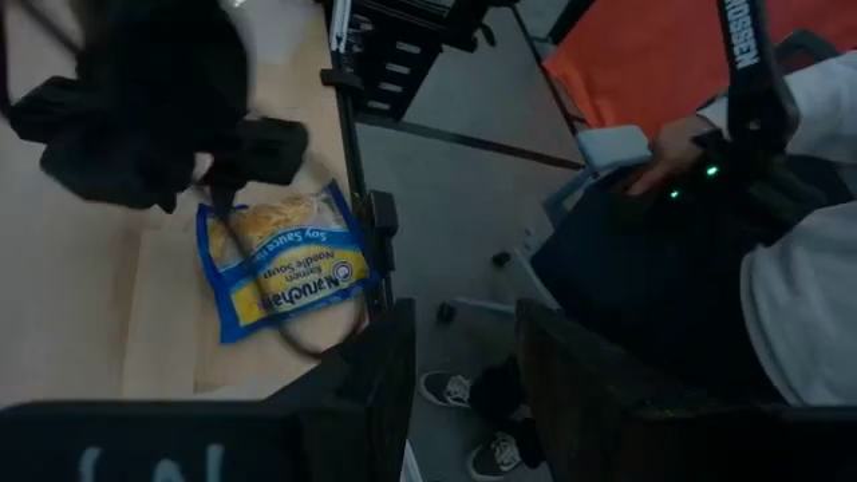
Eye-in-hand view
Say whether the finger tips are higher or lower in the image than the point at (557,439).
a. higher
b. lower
a.

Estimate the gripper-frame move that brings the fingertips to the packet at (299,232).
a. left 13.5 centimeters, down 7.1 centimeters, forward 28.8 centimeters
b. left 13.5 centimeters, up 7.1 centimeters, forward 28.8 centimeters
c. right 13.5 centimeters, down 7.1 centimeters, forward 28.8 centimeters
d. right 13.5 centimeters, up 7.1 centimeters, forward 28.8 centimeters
a.

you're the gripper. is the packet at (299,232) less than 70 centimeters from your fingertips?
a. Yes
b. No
a.

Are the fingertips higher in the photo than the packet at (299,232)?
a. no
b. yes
a.

